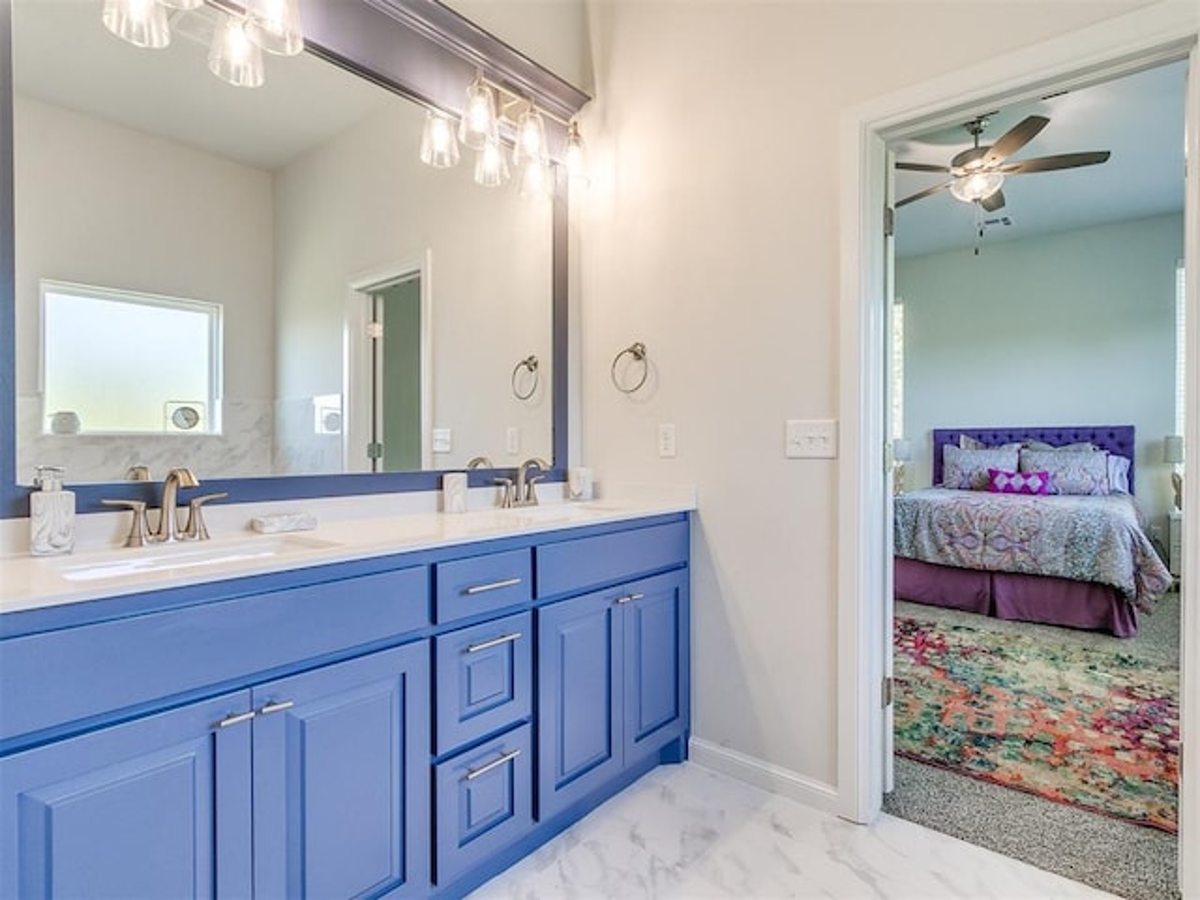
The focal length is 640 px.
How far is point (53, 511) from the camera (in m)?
1.291
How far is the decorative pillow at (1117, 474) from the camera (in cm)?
484.4
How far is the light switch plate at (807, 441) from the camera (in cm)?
191.3
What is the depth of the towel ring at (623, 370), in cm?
234.7
